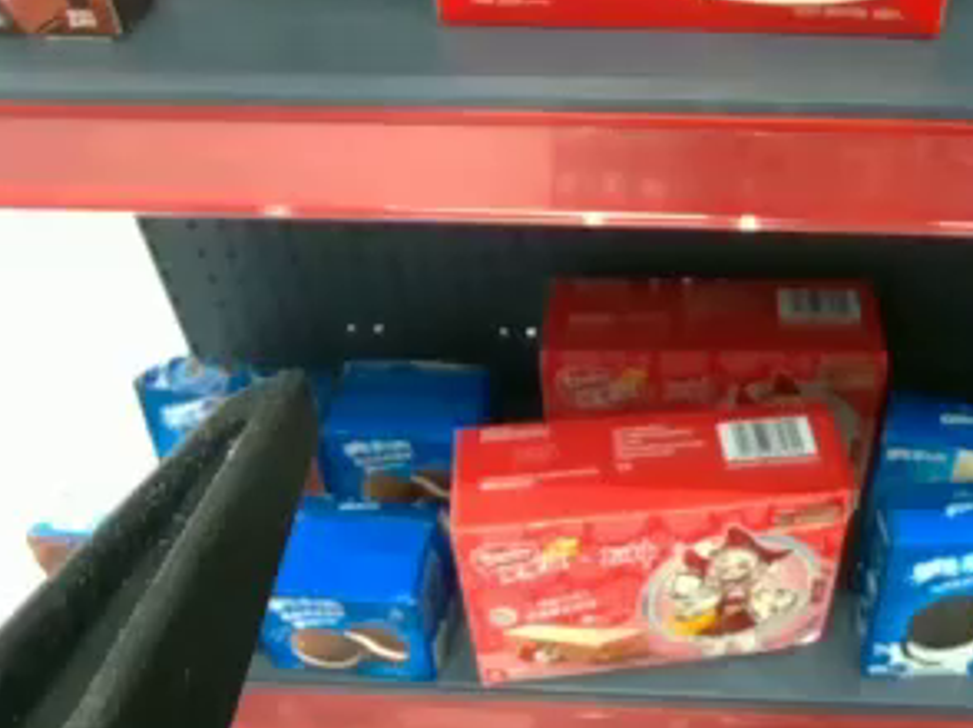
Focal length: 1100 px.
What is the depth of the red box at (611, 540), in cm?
62.5
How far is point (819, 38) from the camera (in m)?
0.43
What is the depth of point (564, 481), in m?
0.62
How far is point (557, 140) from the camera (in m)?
0.40
